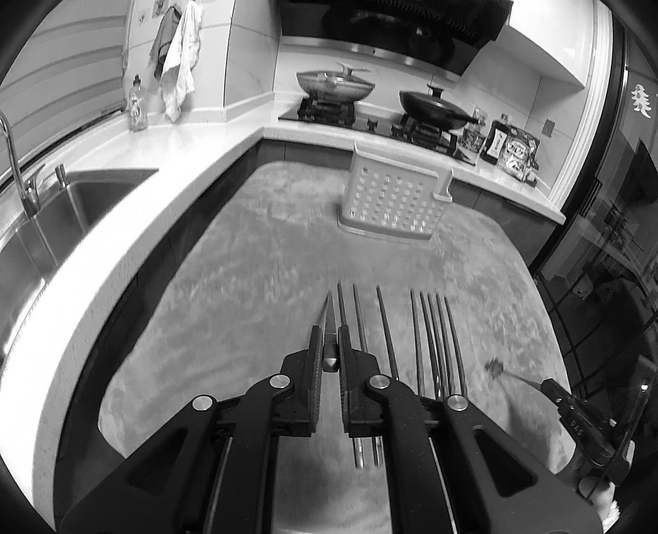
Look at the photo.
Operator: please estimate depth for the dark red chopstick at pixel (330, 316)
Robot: roughly 31.2 cm
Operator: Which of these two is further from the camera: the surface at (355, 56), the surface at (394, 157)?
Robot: the surface at (355, 56)
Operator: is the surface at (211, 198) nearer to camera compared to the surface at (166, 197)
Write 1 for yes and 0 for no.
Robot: 0
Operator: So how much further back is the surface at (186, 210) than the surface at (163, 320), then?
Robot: roughly 14.7 cm
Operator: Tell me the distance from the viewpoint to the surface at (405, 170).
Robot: roughly 35.9 cm
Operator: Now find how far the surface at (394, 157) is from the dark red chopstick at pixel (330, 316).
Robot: roughly 29.2 cm
